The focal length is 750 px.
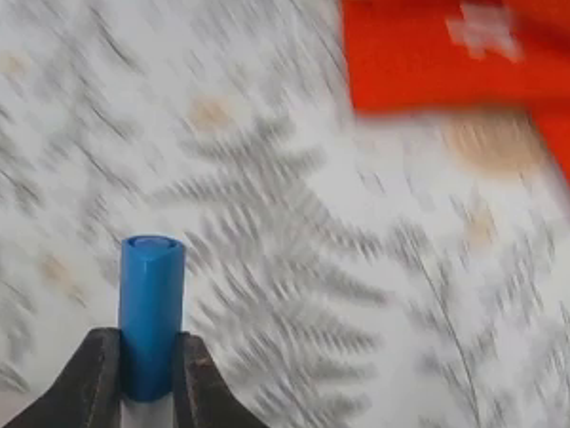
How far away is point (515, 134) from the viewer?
1.105ft

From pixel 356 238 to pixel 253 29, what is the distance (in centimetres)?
10.6

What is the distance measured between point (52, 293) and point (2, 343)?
3.3 cm

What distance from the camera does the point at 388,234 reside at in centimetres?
33.1

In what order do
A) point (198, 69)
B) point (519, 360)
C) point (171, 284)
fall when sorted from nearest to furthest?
point (171, 284) → point (519, 360) → point (198, 69)

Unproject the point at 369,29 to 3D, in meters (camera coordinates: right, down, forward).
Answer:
(0.035, -0.079, 0.335)

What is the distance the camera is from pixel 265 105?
342 millimetres

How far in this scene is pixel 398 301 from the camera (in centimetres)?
32.7

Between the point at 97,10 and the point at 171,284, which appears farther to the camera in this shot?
the point at 97,10

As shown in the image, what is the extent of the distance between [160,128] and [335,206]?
86mm

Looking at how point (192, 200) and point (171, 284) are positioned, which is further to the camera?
point (192, 200)

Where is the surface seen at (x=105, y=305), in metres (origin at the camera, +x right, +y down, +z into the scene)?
(-0.081, 0.041, 0.329)

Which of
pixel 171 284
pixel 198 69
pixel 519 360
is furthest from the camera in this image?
pixel 198 69

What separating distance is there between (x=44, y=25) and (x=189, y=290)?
0.15 meters

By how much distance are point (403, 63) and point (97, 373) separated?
0.25 m

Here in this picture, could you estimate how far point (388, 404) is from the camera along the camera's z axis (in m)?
0.32

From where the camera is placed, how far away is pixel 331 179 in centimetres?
33.6

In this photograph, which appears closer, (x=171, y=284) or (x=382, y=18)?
(x=171, y=284)

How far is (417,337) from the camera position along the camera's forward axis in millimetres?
325

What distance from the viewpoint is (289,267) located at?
0.33 metres

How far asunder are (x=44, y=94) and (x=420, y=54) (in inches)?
6.70

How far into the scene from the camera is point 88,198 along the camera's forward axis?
337 mm

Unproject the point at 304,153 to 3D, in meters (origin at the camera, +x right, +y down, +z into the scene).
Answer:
(0.008, -0.027, 0.338)
